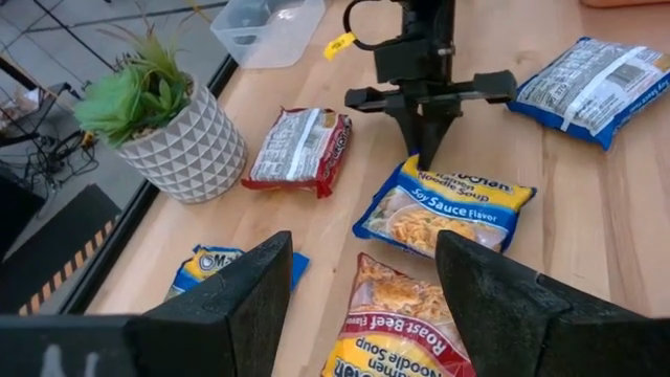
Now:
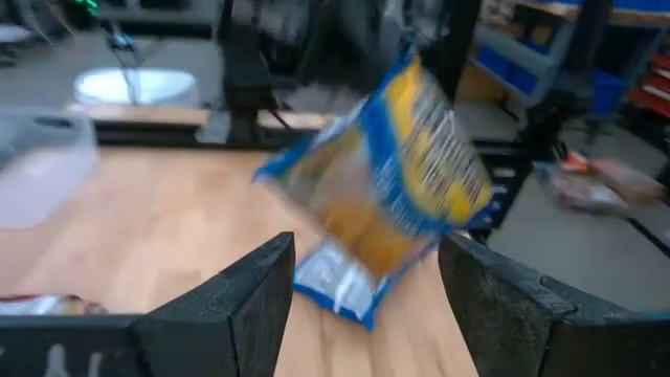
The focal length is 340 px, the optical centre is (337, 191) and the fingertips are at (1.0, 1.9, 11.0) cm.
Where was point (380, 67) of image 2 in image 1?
out of view
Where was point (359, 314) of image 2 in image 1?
[594, 132]
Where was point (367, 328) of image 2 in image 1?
[602, 146]
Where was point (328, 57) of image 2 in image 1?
out of view
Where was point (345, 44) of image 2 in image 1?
out of view
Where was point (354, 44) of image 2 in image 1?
out of view
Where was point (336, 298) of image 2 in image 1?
[566, 116]
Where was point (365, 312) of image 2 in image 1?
[602, 131]
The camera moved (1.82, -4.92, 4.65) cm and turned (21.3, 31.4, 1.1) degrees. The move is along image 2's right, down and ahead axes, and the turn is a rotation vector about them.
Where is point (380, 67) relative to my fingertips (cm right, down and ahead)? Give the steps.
Match in image 1: out of view, so can't triangulate
Estimated depth ~ 21.0 cm
Right of the camera = (x - centre x) * depth / focal length = (380 - 337) * 21.0 / 340 = 2.7 cm
Down from the camera = (y - centre y) * depth / focal length = (67 - 191) * 21.0 / 340 = -7.7 cm
From the fingertips = (right, down, depth) - fingertips = (2.7, -7.7, 21.0) - (1.0, 1.9, 11.0) = (1.7, -9.6, 10.0) cm
Between the fingers? no
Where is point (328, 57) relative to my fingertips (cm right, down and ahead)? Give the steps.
Match in image 1: out of view, so can't triangulate
Estimated depth ~ 23.1 cm
Right of the camera = (x - centre x) * depth / focal length = (328 - 337) * 23.1 / 340 = -0.6 cm
Down from the camera = (y - centre y) * depth / focal length = (57 - 191) * 23.1 / 340 = -9.1 cm
From the fingertips = (right, down, depth) - fingertips = (-0.6, -9.1, 23.1) - (1.0, 1.9, 11.0) = (-1.6, -11.0, 12.1) cm
Between the fingers? no
